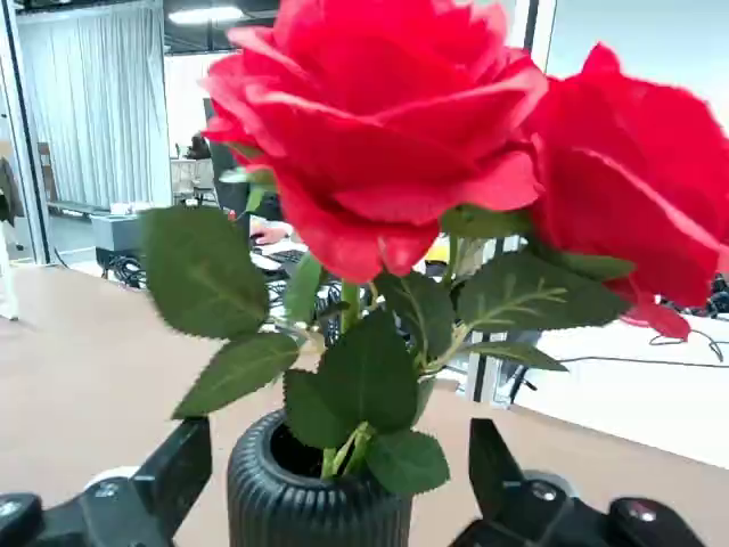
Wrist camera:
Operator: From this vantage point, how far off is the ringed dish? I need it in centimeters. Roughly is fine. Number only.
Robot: Ringed dish not visible.
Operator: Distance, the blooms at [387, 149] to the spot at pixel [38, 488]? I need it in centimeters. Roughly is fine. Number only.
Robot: 52
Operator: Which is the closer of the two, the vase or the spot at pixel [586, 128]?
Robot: spot at pixel [586, 128]
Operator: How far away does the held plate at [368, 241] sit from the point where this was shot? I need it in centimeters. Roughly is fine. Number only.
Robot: Held plate not found.
